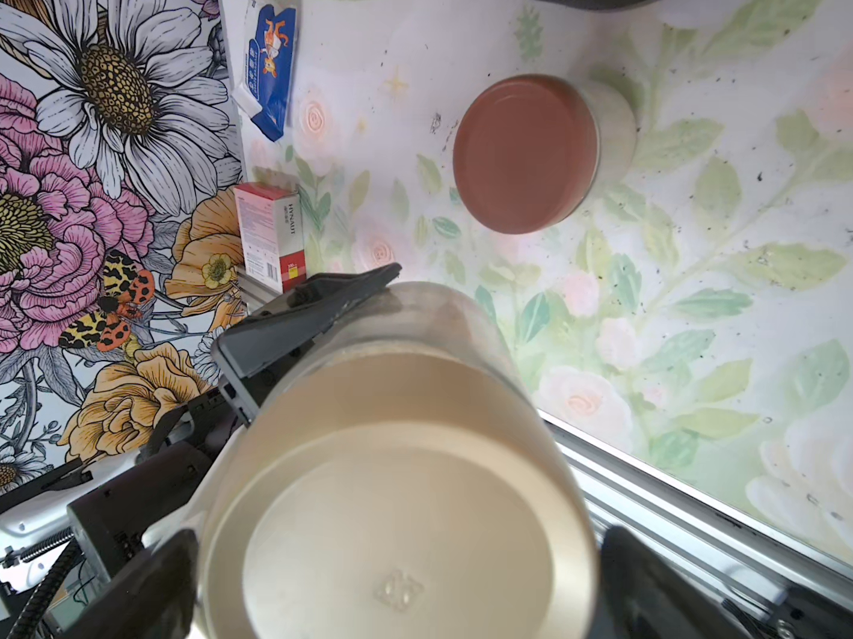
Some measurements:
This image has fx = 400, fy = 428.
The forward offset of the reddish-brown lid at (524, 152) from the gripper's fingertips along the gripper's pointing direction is 7.0 in.
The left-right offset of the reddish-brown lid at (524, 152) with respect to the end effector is 2.7 in right.
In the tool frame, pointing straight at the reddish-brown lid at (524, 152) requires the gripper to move up.
